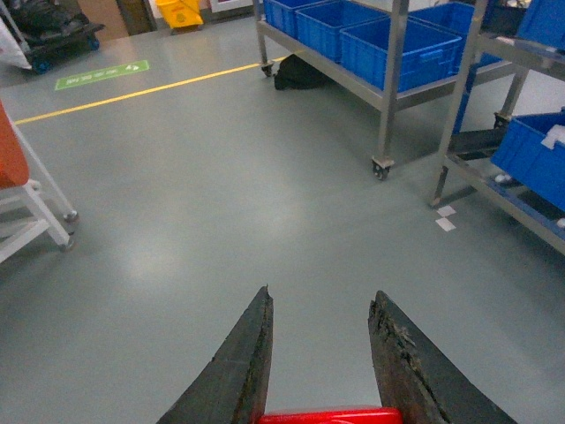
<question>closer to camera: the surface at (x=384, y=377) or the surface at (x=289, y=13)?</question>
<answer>The surface at (x=384, y=377).</answer>
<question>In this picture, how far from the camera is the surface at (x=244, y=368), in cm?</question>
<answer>7.0 cm.</answer>
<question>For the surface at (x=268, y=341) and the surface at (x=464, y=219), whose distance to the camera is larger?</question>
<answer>The surface at (x=464, y=219).</answer>
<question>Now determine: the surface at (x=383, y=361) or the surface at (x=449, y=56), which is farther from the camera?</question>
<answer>The surface at (x=449, y=56).</answer>
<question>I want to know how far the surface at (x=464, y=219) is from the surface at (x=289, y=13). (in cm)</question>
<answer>148.6 cm.</answer>
